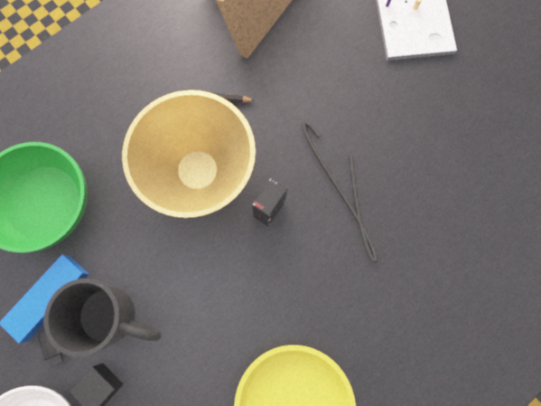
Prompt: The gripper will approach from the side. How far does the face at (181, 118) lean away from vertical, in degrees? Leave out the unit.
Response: 31

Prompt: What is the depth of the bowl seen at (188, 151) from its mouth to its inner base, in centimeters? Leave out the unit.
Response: 6.7

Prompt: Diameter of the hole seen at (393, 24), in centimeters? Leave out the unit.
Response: 1.1

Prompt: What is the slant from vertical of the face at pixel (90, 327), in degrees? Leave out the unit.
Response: 90

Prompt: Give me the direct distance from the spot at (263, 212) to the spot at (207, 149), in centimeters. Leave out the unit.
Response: 12.4

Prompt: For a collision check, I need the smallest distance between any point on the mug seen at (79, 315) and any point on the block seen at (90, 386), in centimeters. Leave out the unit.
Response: 1.6

